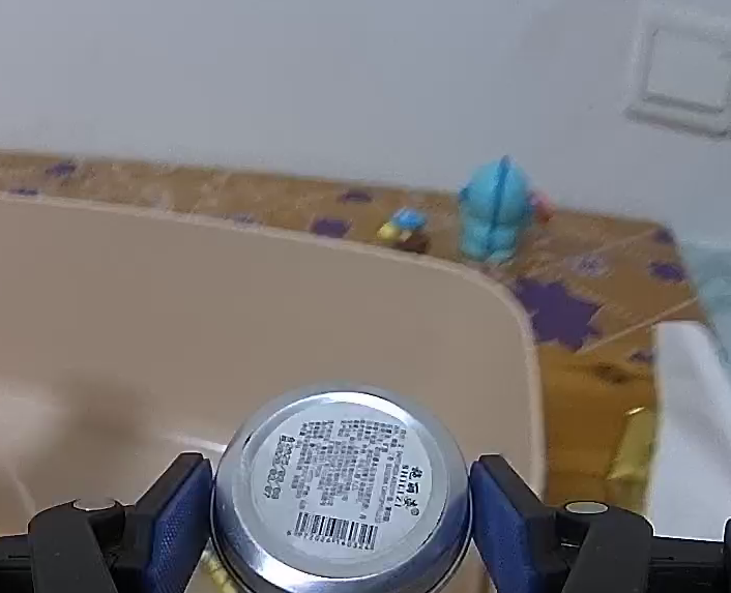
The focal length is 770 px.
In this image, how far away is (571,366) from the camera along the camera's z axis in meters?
0.44

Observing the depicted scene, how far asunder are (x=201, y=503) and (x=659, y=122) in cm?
53.9

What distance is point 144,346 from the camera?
338 millimetres

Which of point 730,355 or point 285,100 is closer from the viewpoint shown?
point 730,355

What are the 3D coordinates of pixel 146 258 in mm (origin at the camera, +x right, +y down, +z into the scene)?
(-92, -16, 316)

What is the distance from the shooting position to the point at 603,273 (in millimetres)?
529

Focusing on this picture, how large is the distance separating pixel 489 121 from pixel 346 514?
499mm

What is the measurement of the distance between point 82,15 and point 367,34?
0.23 metres

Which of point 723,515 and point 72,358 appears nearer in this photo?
point 723,515

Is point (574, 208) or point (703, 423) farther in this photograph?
point (574, 208)

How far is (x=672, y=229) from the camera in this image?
61.3 centimetres

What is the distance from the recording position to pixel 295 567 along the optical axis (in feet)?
0.39

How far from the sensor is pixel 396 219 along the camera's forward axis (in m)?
0.52

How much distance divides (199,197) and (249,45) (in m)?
0.12

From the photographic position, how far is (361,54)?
566mm

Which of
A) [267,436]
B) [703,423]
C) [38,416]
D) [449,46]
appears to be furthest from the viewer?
[449,46]

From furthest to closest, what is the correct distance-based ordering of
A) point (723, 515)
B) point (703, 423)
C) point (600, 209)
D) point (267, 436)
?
point (600, 209) → point (703, 423) → point (723, 515) → point (267, 436)

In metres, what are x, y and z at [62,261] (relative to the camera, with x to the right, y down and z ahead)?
(-0.133, -0.016, 0.323)

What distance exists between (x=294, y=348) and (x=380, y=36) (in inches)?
12.67

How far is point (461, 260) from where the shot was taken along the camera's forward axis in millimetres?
528

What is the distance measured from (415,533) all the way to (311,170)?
0.52 m

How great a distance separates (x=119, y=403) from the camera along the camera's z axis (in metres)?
0.36

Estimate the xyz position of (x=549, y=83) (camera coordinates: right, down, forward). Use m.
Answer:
(0.140, -0.162, 0.562)
